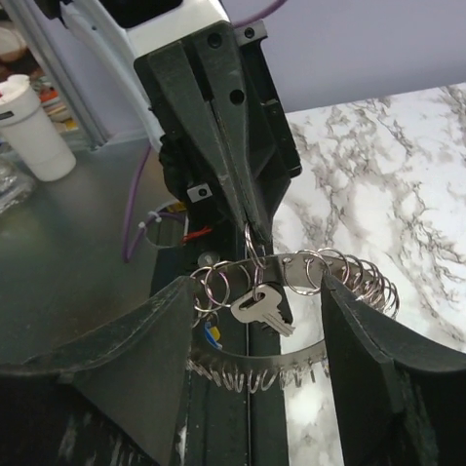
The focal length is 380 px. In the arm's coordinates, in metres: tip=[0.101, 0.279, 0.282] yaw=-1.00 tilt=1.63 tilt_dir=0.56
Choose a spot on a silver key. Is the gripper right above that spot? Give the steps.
Silver key: pixel (265, 310)
Spot straight below the gripper: (306, 459)
Offset right in the picture ~ -0.002 m
Offset up in the picture ~ 0.011 m
Picture right, in the arm's axes = (cos(yaw), sin(yaw)) = (cos(-1.00), sin(-1.00)) = (0.540, -0.841)
Picture up, in the arm's axes = (-sin(yaw), cos(yaw)) = (0.841, 0.540)
Move = offset right * picture right + offset up * picture up = -0.002 * (0.540, -0.841) + 0.011 * (0.841, 0.540) = (0.008, 0.008) m
New position = tip + move = (0.101, 0.279) + (0.008, 0.008) = (0.109, 0.287) m
Length of the move = sqrt(0.008**2 + 0.008**2) = 0.011 m
Lined up (within 0.02 m)? 0.011 < 0.02, so yes
